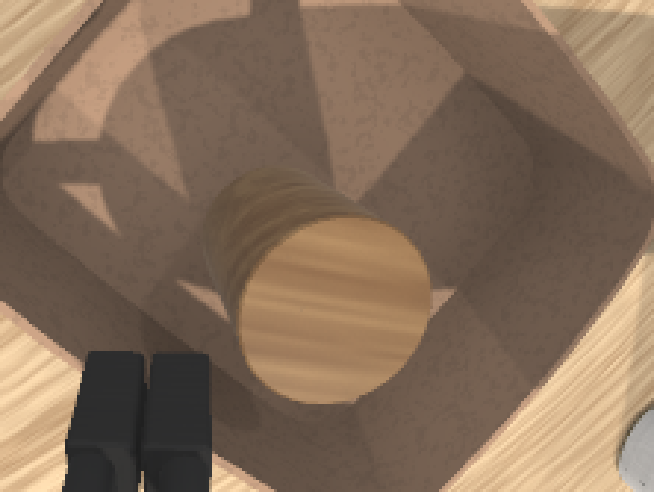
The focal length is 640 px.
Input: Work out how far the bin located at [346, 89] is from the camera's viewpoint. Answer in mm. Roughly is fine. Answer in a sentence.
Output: In this image, the depth of the bin located at [346, 89] is roughly 210mm.
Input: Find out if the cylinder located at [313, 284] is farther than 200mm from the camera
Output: No
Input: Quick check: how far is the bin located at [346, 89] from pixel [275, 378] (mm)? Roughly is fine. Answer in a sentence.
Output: In the real scene, the bin located at [346, 89] and pixel [275, 378] are separated by 104mm, point to point.
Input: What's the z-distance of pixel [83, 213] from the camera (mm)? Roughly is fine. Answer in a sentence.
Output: The camera sees pixel [83, 213] at a depth of 195mm.
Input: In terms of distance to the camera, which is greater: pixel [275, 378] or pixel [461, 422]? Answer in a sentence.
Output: From the camera's viewpoint, the farther of pixel [275, 378] and pixel [461, 422] is pixel [461, 422].
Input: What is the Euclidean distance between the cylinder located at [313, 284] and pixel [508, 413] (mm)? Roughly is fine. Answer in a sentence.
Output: In the real scene, the cylinder located at [313, 284] and pixel [508, 413] are separated by 82mm, point to point.
